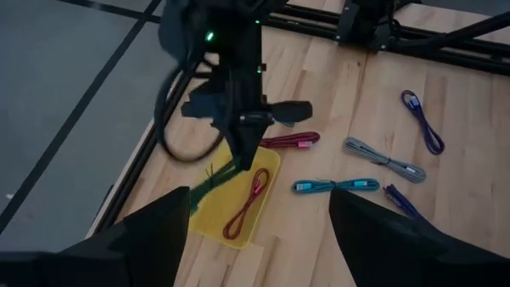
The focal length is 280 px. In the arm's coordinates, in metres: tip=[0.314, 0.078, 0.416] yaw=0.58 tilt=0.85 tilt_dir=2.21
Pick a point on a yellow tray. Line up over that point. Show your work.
Yellow tray: at (222, 203)
Spot straight below the gripper: (264, 281)
Error right in the image ~ -0.077 m
Error up in the image ~ 0.142 m
Image right, in the arm's axes = (cos(yaw), sin(yaw)) = (cos(0.58), sin(0.58)) = (0.836, 0.548)
Image up, in the arm's axes = (-sin(yaw), cos(yaw)) = (-0.548, 0.836)
Move = error right * image right + error up * image up = -0.077 * (0.836, 0.548) + 0.142 * (-0.548, 0.836) = (-0.142, 0.077) m
Target = tip + move = (0.314, 0.078) + (-0.142, 0.077) = (0.172, 0.155) m
Distance to move = sqrt((-0.142)**2 + 0.077**2) = 0.162 m
Lined up to begin with (within 0.02 m)? 0.162 >= 0.02, so no
